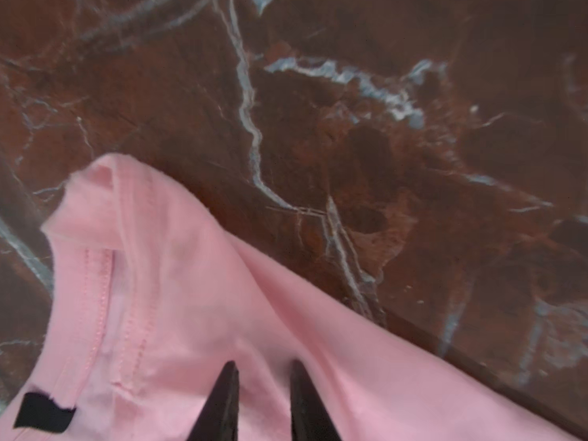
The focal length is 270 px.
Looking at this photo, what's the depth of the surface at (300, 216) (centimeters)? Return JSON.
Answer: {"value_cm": 9.9}
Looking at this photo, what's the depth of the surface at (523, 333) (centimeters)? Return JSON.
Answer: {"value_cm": 10.9}
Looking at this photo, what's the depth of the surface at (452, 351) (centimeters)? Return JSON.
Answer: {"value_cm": 10.9}
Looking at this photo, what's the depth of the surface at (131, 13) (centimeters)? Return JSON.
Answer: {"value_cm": 8.6}
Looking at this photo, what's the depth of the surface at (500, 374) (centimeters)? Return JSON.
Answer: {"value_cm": 11.1}
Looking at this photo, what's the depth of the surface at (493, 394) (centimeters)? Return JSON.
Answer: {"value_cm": 10.9}
